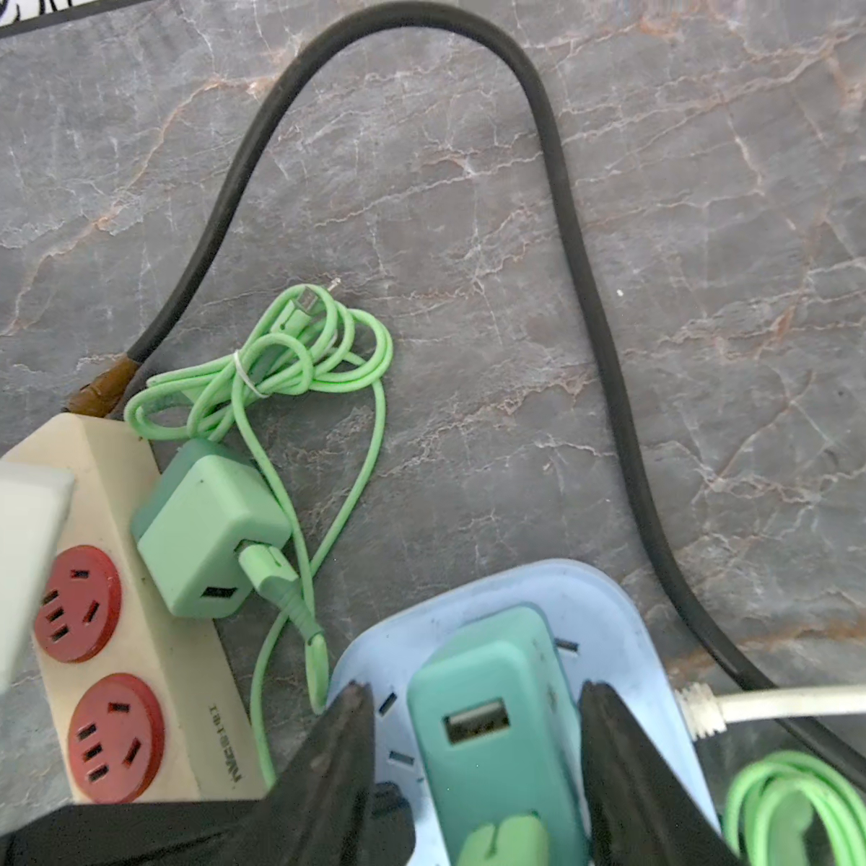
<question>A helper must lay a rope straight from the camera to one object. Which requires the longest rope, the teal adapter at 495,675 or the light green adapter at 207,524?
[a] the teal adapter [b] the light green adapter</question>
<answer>[b] the light green adapter</answer>
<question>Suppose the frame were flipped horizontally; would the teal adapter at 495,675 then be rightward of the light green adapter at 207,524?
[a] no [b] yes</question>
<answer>[a] no</answer>
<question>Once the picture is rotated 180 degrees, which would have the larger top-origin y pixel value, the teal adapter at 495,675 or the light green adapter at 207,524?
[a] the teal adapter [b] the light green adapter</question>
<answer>[b] the light green adapter</answer>
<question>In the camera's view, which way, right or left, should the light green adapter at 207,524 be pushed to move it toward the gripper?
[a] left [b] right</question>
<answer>[b] right</answer>
